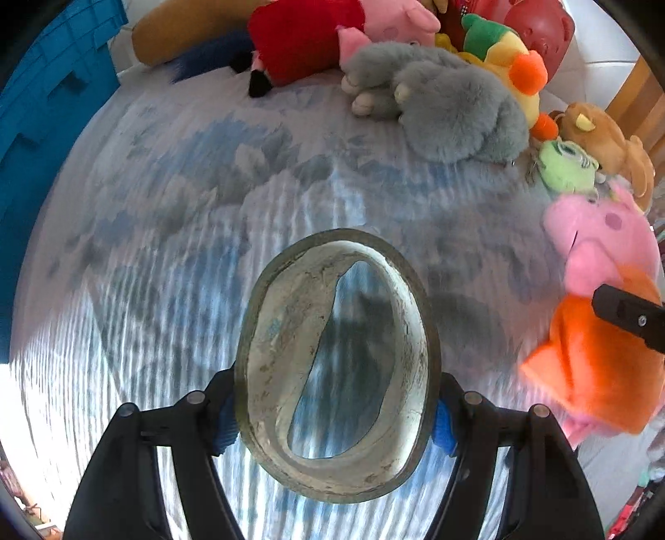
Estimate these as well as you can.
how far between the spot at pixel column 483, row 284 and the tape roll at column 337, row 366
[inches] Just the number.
3.0

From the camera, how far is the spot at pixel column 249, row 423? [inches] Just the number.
3.1

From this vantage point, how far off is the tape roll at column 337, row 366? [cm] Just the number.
10.0

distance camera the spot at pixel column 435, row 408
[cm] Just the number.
7.6

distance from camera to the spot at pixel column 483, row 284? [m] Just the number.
0.106

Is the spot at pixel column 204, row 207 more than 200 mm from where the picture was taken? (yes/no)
No

